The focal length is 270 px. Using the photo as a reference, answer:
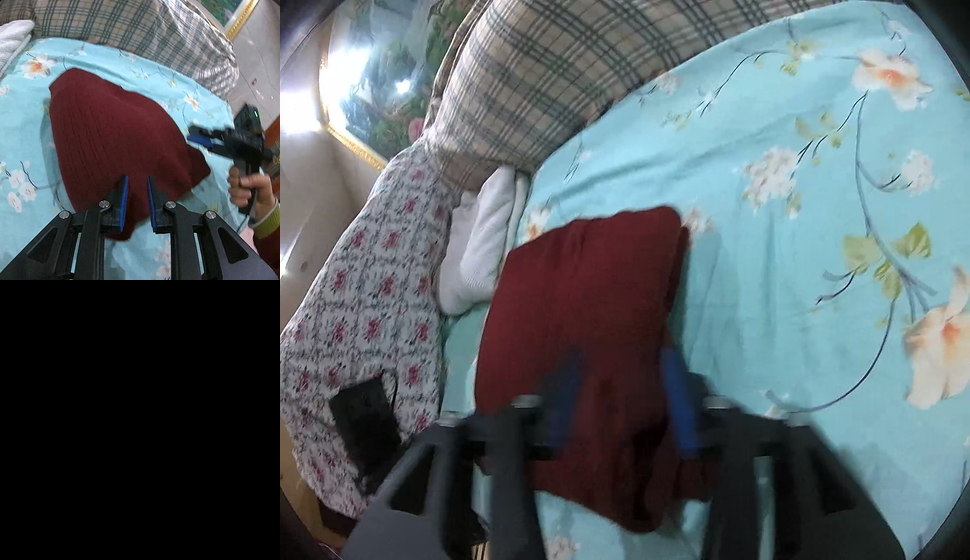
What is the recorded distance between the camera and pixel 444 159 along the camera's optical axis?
60.1 centimetres

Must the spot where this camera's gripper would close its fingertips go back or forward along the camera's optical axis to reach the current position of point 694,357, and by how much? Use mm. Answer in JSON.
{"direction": "forward", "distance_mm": 59}

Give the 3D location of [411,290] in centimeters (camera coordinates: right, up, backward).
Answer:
(-55.0, -0.9, -53.6)

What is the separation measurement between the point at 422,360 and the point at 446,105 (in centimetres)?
66.5

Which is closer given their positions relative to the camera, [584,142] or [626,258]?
[626,258]

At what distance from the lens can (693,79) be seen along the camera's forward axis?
297mm

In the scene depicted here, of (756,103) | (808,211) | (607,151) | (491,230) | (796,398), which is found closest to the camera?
(796,398)

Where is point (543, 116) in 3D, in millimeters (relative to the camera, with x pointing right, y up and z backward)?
(-166, 354, -453)

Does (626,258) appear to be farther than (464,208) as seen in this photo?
No

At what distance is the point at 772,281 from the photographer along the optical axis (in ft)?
0.57

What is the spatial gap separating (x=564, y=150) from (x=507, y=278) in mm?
350

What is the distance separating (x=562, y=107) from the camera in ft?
1.43

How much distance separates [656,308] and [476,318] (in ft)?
1.73

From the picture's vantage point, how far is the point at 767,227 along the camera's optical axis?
193 millimetres

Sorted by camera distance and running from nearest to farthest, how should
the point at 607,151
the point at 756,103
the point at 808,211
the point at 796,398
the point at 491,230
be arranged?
1. the point at 796,398
2. the point at 808,211
3. the point at 756,103
4. the point at 607,151
5. the point at 491,230

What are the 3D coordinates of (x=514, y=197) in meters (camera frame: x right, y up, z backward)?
(-0.269, 0.223, -0.603)

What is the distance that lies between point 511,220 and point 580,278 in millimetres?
449

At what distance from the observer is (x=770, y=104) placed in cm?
21.4

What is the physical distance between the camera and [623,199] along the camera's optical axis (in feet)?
1.11

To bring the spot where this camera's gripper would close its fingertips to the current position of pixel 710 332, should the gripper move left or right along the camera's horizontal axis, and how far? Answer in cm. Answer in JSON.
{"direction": "right", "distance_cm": 6.4}

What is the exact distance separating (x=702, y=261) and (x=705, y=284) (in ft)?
0.08

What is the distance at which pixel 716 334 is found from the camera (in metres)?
0.18

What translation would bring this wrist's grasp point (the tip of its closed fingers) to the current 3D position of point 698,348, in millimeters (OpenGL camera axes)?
(55, -10, -60)

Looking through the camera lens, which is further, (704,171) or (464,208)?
(464,208)

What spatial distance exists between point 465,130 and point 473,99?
4.02 inches

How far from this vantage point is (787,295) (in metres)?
0.16

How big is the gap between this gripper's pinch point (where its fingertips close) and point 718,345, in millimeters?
84
